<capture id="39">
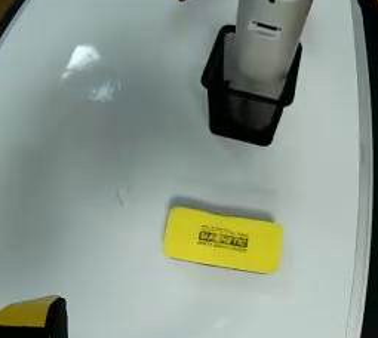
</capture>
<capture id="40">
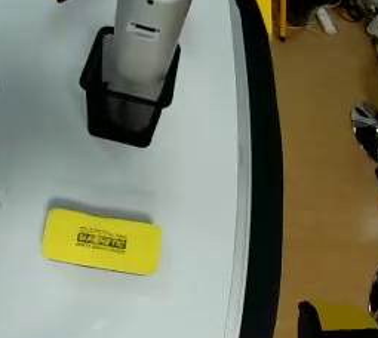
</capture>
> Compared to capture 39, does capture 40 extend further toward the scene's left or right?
right
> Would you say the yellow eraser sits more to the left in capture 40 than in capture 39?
yes
